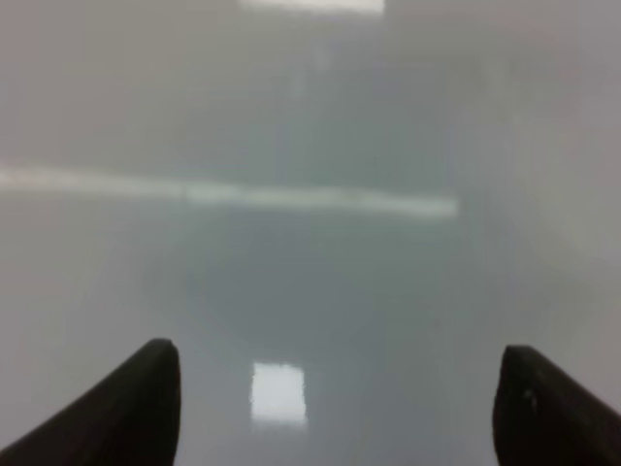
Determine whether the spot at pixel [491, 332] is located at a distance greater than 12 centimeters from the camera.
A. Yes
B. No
A
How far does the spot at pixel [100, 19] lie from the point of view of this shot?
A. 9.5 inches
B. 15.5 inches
A
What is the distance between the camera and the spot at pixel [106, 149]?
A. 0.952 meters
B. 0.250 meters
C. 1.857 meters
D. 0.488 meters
B
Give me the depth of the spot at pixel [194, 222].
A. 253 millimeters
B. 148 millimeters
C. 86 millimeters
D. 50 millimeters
A
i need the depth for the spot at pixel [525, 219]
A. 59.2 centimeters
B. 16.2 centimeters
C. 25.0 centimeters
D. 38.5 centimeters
C
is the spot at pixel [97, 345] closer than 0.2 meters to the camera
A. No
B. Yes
A
